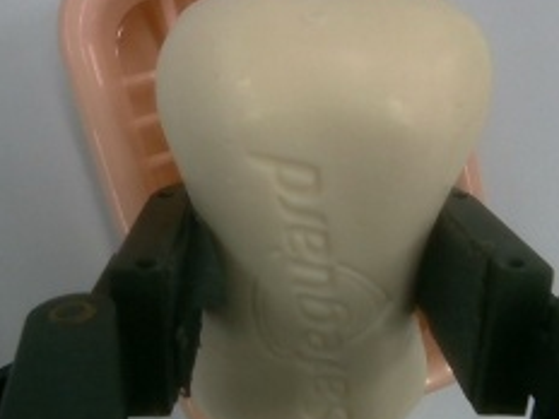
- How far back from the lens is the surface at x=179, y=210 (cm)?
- Looks like 8.9 centimetres.
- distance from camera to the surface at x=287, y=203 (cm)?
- Roughly 8.0 centimetres from the viewpoint.
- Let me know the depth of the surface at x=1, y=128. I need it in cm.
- It's 13.2 centimetres away.
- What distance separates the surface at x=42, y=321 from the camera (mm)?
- Estimated at 65 millimetres.
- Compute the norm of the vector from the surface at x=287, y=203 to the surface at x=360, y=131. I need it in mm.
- About 15 millimetres.
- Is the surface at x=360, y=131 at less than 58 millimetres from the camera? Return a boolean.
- false
